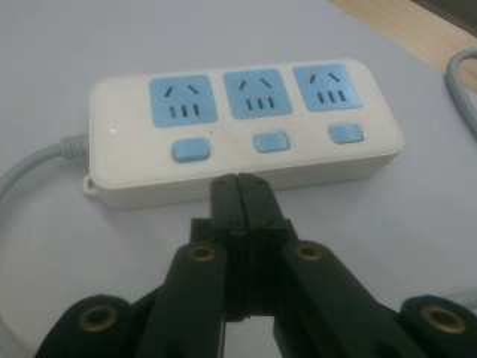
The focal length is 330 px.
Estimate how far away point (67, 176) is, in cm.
18.5
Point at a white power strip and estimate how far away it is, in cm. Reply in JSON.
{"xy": [286, 123], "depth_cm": 17.4}
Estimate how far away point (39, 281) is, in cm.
16.0
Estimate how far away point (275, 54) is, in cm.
24.0
